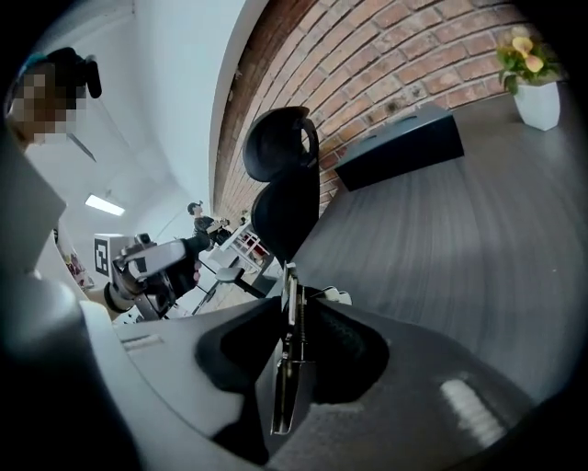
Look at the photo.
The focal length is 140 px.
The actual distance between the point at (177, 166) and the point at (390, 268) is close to 2.9 metres.
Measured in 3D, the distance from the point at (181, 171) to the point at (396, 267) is 2.9 metres.
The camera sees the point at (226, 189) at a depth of 1.7 metres.
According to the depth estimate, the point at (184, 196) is 3.0 metres from the camera.
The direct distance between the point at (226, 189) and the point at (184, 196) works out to 2.4 metres.
